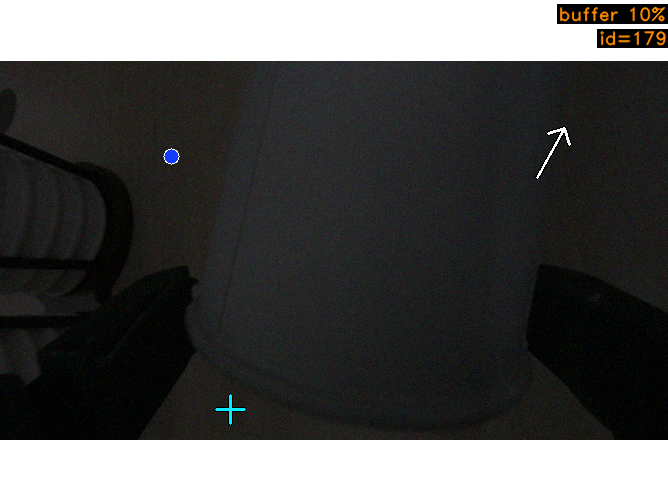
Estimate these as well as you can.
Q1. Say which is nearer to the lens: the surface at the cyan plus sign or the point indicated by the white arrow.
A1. the point indicated by the white arrow

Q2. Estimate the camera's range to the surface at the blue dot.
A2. approx. 229 mm

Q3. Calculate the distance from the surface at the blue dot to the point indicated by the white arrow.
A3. approx. 225 mm

